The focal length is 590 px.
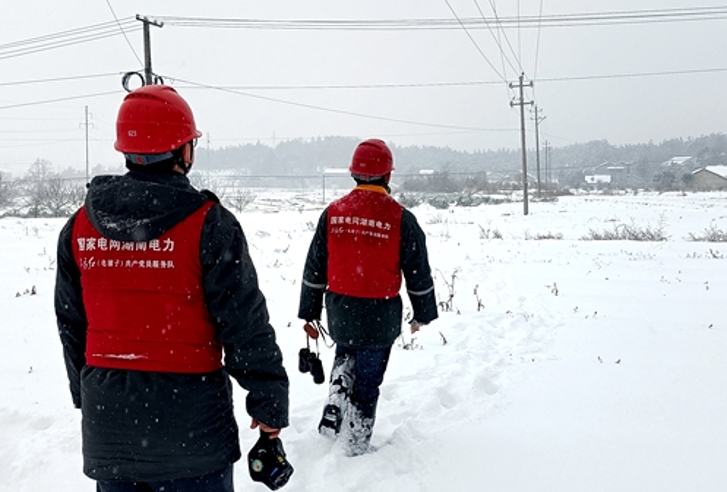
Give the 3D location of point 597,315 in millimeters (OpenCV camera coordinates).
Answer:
(2920, 873, 7298)

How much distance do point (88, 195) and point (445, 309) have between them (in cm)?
638

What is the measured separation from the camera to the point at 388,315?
379cm

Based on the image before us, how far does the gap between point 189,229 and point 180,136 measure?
388 mm

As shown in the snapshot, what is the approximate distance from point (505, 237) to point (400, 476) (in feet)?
53.0

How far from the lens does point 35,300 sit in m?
8.03

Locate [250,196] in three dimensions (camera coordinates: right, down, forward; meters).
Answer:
(-11.04, -4.70, 58.87)

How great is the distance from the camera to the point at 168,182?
2.08 metres

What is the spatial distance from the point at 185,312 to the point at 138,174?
0.51m

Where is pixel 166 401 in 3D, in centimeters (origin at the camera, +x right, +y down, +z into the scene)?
(-68, 54, 200)

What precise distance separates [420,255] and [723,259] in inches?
426

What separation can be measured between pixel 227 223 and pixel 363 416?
2.17m

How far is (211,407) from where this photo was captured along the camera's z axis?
206 cm

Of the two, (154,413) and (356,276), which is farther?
(356,276)

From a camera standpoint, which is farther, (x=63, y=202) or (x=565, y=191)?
(x=565, y=191)

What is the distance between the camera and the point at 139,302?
1.99 meters

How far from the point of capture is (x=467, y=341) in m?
6.37

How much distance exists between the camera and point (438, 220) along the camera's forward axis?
27061 mm

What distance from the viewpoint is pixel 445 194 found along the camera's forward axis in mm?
59914

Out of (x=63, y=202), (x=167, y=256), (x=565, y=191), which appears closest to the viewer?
(x=167, y=256)

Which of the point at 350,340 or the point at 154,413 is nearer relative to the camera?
the point at 154,413

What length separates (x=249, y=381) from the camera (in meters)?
2.06

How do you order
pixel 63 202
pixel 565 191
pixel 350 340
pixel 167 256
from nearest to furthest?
pixel 167 256, pixel 350 340, pixel 63 202, pixel 565 191
